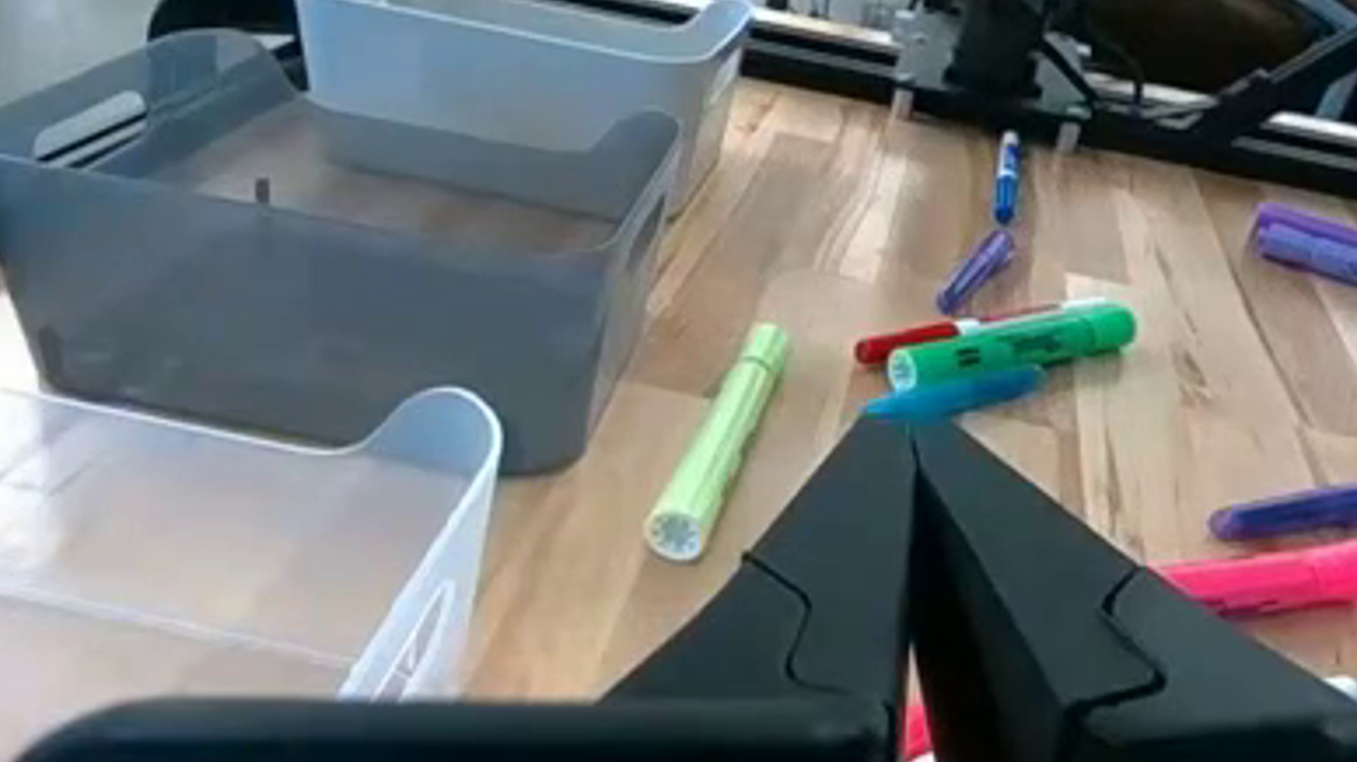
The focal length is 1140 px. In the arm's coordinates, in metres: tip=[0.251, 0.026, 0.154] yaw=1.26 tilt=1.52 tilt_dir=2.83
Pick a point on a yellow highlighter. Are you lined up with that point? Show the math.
Yellow highlighter: pixel (690, 501)
Spot straight below the gripper: below the picture
Offset right in the picture ~ -0.029 m
Offset up in the picture ~ 0.182 m
Picture right, in the arm's axes = (cos(yaw), sin(yaw)) = (cos(1.26), sin(1.26)) = (0.306, 0.952)
Picture up, in the arm's axes = (-sin(yaw), cos(yaw)) = (-0.952, 0.306)
Move = offset right * picture right + offset up * picture up = -0.029 * (0.306, 0.952) + 0.182 * (-0.952, 0.306) = (-0.182, 0.028) m
Goal = tip + move = (0.251, 0.026) + (-0.182, 0.028) = (0.069, 0.054) m
Length of the move = sqrt((-0.182)**2 + 0.028**2) = 0.184 m
Lined up (within 0.02 m)? 0.184 >= 0.02, so no
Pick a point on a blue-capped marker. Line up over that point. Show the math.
Blue-capped marker: pixel (1351, 505)
Spot straight below the gripper: below the picture
Offset right in the picture ~ 0.196 m
Offset up in the picture ~ 0.239 m
Picture right, in the arm's axes = (cos(yaw), sin(yaw)) = (cos(1.26), sin(1.26)) = (0.306, 0.952)
Picture up, in the arm's axes = (-sin(yaw), cos(yaw)) = (-0.952, 0.306)
Move = offset right * picture right + offset up * picture up = 0.196 * (0.306, 0.952) + 0.239 * (-0.952, 0.306) = (-0.168, 0.260) m
Goal = tip + move = (0.251, 0.026) + (-0.168, 0.260) = (0.083, 0.286) m
Length of the move = sqrt((-0.168)**2 + 0.260**2) = 0.310 m
Lined up before the move (within 0.02 m)? 0.310 >= 0.02, so no
